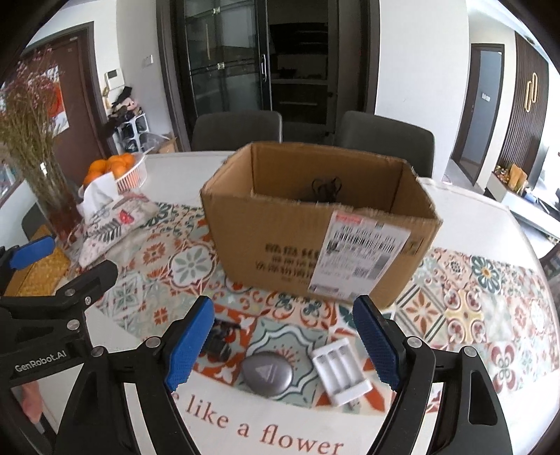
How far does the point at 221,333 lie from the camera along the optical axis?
24.2 cm

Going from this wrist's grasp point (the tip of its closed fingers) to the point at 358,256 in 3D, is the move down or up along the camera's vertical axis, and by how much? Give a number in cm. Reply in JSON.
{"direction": "up", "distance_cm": 2.2}

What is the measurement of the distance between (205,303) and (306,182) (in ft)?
0.850

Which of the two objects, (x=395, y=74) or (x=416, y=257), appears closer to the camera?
(x=416, y=257)

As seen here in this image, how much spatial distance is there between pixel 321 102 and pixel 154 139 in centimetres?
241.9

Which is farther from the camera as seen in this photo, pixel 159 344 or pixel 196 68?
pixel 196 68

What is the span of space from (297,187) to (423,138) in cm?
62.6

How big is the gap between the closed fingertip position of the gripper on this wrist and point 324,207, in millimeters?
86

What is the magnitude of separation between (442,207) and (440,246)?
162 millimetres

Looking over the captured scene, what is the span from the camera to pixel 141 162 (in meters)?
0.512

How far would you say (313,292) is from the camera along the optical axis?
0.266m

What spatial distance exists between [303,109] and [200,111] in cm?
195.0

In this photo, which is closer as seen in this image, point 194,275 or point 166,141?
point 194,275

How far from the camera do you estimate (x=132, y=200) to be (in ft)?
1.269

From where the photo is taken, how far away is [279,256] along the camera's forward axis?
0.233 meters

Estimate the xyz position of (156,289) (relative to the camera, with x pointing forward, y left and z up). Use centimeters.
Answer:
(30.2, 20.5, -8.0)

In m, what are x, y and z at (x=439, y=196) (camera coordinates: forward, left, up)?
(0.467, -0.424, 0.121)

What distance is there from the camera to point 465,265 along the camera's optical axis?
0.306 meters

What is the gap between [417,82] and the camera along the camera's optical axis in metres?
0.846

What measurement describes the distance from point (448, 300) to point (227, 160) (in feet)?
1.285

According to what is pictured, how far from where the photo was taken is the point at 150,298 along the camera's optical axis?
29.0 cm

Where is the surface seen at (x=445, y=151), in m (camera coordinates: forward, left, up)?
(1.094, -1.135, 0.625)

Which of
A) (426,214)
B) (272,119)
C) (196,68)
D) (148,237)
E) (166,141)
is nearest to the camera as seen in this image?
(426,214)

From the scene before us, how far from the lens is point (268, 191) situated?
0.349 metres

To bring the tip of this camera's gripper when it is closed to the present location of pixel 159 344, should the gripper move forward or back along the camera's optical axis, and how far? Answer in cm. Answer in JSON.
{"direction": "back", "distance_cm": 6.0}

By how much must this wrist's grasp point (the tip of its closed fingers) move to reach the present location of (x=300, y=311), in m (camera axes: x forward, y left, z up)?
(0.148, -0.022, -0.057)

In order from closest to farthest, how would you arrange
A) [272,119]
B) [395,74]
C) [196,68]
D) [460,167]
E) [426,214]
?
[426,214] → [272,119] → [395,74] → [196,68] → [460,167]
